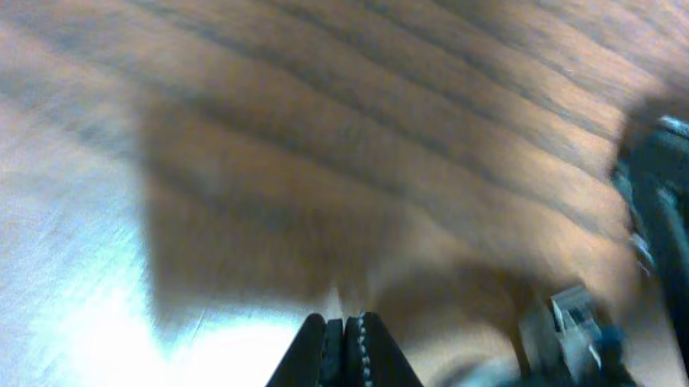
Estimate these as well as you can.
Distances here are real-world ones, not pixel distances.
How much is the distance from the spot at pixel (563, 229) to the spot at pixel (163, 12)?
Around 120 mm.
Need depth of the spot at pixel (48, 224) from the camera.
Around 88 mm.
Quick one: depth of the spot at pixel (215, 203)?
Around 95 mm.
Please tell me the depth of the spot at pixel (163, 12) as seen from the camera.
Around 85 mm.
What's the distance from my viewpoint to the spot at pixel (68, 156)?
Around 87 mm.
